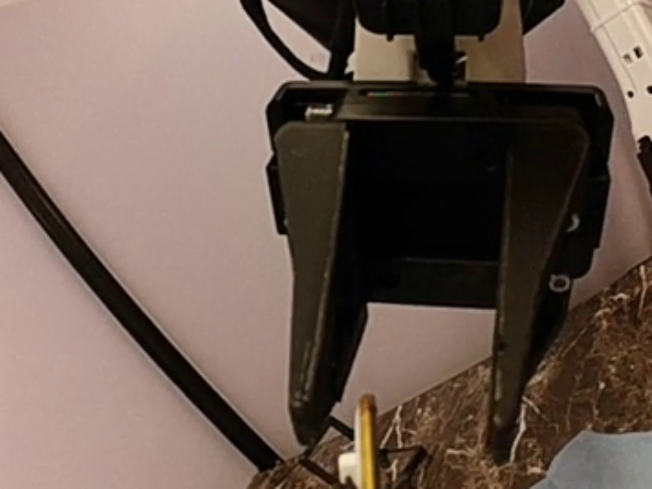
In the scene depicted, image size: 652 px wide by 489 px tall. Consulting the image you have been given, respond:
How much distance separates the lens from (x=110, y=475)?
0.794 m

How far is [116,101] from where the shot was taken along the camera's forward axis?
2.699 feet

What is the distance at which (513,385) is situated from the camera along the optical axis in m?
0.120

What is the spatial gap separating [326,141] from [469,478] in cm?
46.5

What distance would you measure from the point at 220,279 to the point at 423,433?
374mm

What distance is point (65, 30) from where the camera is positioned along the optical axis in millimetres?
802

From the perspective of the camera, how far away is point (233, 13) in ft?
2.341

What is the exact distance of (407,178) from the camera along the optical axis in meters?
0.173

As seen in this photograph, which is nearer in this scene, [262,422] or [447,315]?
[447,315]

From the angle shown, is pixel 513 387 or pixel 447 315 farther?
pixel 447 315

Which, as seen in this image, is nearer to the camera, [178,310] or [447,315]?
[447,315]

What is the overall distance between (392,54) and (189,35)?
0.598 metres

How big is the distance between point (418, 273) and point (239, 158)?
634 millimetres

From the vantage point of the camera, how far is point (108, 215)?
0.914 meters

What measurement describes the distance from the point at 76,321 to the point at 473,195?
83.8 cm

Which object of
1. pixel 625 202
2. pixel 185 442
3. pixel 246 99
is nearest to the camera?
pixel 625 202

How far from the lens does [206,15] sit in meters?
0.726

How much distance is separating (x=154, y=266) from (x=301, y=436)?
0.830 meters

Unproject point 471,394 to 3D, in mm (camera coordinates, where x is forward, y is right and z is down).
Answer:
(666, 157, 167)

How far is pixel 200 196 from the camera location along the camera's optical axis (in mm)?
843

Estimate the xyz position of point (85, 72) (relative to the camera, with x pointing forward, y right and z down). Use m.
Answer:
(0.819, -0.342, -0.235)

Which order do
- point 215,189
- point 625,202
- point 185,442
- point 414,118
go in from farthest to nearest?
1. point 185,442
2. point 215,189
3. point 625,202
4. point 414,118

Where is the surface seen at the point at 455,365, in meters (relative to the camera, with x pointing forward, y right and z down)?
(0.820, 0.170, 0.163)
